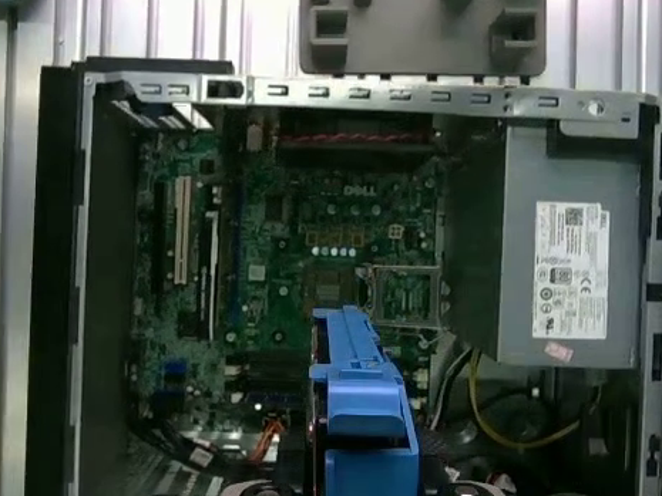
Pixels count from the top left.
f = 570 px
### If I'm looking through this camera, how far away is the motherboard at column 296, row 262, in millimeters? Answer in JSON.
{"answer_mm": 461}

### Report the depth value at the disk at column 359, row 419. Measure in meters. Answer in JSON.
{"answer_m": 0.127}

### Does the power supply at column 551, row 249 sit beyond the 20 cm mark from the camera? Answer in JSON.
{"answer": true}

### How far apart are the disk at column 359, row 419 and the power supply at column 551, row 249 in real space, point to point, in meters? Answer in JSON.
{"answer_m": 0.233}

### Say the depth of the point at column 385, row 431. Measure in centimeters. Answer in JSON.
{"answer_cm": 12.8}

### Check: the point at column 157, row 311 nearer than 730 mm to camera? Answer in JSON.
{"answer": true}

